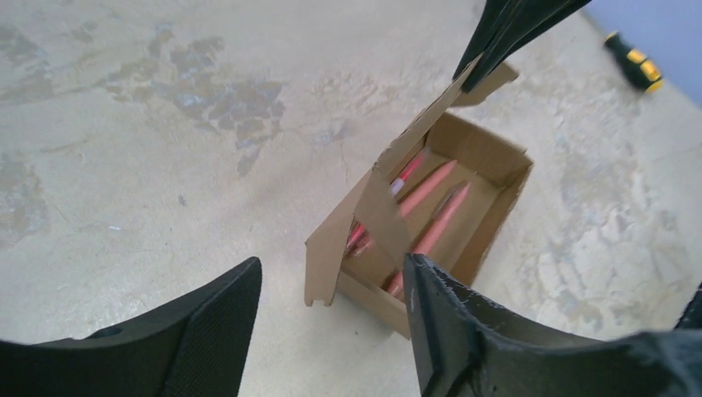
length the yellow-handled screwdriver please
4.1 in
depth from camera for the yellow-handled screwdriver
18.7 in
